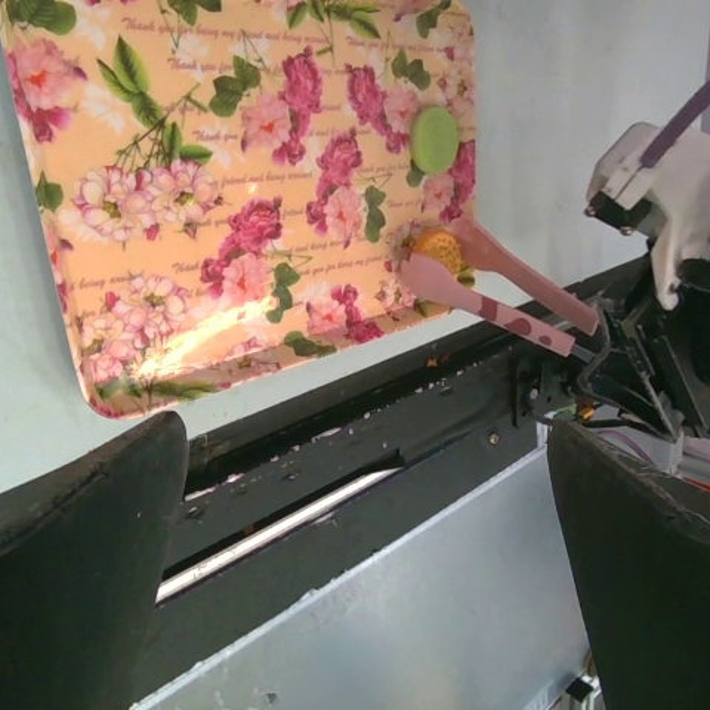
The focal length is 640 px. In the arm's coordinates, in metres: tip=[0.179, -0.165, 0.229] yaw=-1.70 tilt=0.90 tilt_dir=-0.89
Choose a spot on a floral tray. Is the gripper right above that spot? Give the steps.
Floral tray: pixel (238, 198)
Going straight down, the gripper lands at: (74, 301)
Gap right in the image ≈ 0.095 m
Gap up in the image ≈ 0.046 m
Image right, in the arm's axes = (cos(yaw), sin(yaw)) = (cos(-1.70), sin(-1.70)) = (-0.129, -0.992)
Image up, in the arm's axes = (-sin(yaw), cos(yaw)) = (0.992, -0.129)
Move = gap right · image right + gap up · image up = 0.095 · (-0.129, -0.992) + 0.046 · (0.992, -0.129) = (0.033, -0.100) m
Target = tip + move = (0.179, -0.165) + (0.033, -0.100) = (0.212, -0.265) m
Length of the move = √(0.033² + (-0.100)²) = 0.105 m
Lined up (within 0.02 m)? 0.105 ≥ 0.02, so no
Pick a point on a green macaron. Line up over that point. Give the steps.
Green macaron: pixel (434, 132)
Going straight down, the gripper lands at: (74, 301)
Gap right in the image ≈ 0.247 m
Gap up in the image ≈ 0.087 m
Image right, in the arm's axes = (cos(yaw), sin(yaw)) = (cos(-1.70), sin(-1.70)) = (-0.129, -0.992)
Image up, in the arm's axes = (-sin(yaw), cos(yaw)) = (0.992, -0.129)
Move = gap right · image right + gap up · image up = 0.247 · (-0.129, -0.992) + 0.087 · (0.992, -0.129) = (0.054, -0.256) m
Target = tip + move = (0.179, -0.165) + (0.054, -0.256) = (0.233, -0.421) m
Length of the move = √(0.054² + (-0.256)²) = 0.262 m
Lined up already (within 0.02 m)? 0.262 ≥ 0.02, so no
